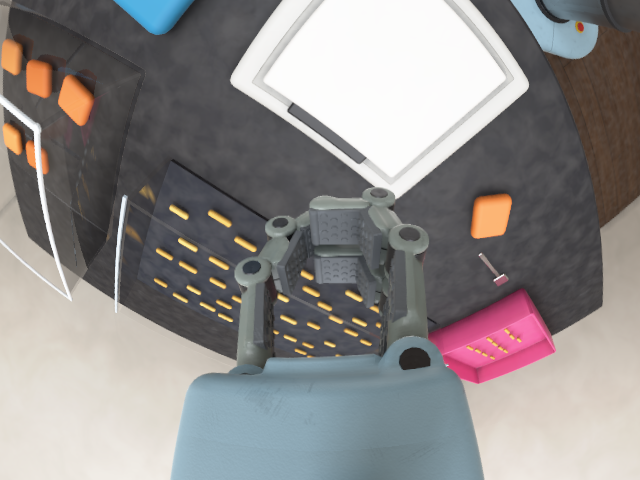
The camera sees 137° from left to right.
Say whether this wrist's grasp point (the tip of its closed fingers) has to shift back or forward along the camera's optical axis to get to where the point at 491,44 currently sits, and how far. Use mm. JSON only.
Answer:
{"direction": "forward", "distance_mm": 82}

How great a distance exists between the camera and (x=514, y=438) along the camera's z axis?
42.73 inches

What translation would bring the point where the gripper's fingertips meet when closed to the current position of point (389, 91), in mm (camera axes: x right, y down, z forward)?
(85, -170, 145)

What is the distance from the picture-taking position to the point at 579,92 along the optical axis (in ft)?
2.346

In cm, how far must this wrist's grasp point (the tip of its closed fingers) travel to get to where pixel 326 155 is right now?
28.7

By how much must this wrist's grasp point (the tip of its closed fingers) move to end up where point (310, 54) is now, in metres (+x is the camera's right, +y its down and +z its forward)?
(-0.012, -0.207, 0.121)

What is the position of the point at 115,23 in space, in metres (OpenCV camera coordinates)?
(-0.329, -0.349, 0.239)

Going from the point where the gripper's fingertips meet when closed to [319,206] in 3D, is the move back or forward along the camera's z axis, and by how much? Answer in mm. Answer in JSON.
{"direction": "back", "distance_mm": 36}

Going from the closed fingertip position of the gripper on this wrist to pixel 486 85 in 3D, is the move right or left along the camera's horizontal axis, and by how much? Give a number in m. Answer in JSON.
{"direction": "right", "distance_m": 0.213}

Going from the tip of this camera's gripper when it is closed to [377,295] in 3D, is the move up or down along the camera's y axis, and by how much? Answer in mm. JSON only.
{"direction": "down", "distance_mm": 39}

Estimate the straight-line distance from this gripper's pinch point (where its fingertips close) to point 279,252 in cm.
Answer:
4.4

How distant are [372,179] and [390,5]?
252mm

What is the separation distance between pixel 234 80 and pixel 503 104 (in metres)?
0.372

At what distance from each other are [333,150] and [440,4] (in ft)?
0.822

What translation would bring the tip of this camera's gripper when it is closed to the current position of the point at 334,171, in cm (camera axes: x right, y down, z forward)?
(2.3, -9.7, 28.0)

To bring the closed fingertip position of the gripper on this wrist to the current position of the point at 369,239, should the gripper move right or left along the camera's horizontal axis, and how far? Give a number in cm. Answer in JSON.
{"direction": "right", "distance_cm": 1.7}

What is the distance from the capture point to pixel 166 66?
306mm

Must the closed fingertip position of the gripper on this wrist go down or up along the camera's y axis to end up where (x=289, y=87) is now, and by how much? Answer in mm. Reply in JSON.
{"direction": "up", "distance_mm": 178}

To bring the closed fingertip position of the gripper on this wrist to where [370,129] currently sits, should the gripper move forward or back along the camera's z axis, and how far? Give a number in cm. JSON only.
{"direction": "forward", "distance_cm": 18.4}

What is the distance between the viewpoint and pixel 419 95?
28.7 centimetres
